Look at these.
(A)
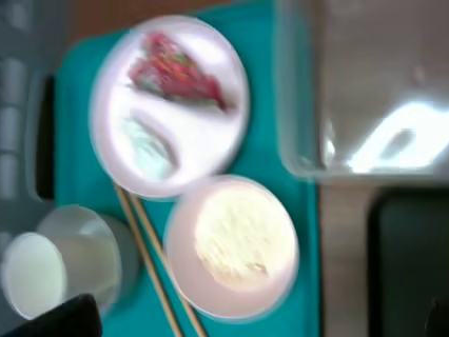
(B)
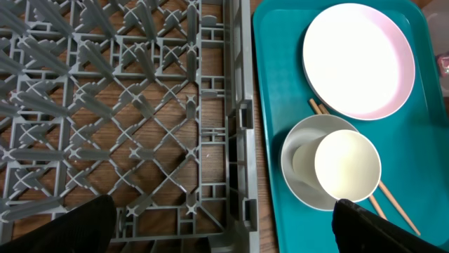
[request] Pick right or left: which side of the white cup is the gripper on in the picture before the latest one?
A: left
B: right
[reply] B
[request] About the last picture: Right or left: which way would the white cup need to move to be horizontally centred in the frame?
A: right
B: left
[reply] B
